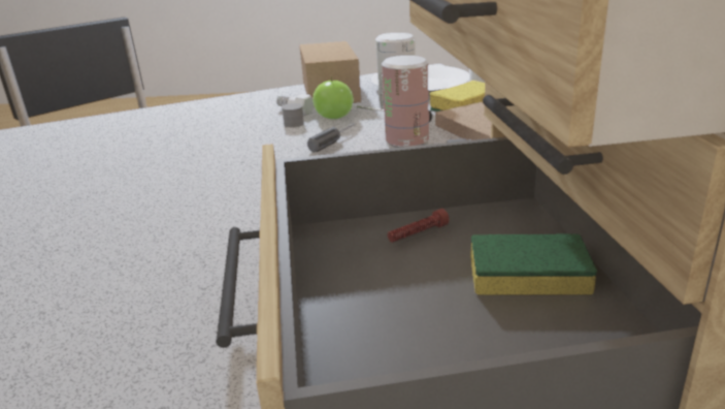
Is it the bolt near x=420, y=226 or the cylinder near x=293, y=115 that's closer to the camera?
Of the bolt near x=420, y=226 and the cylinder near x=293, y=115, the one in front from the camera's view is the bolt.

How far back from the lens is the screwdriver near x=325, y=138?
From the viewpoint of this photo, the screwdriver near x=325, y=138 is 90.0cm away.

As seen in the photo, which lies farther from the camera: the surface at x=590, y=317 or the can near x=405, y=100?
Measured from the camera, the farther of the surface at x=590, y=317 and the can near x=405, y=100 is the can near x=405, y=100.

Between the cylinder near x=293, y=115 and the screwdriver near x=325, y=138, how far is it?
As the crow flies, the screwdriver near x=325, y=138 to the cylinder near x=293, y=115 is 12.4cm.

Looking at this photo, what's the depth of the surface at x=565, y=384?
In camera coordinates, the surface at x=565, y=384 has a depth of 35.1cm.

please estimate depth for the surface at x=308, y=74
Looking through the camera, the surface at x=308, y=74 is about 108.2cm away.

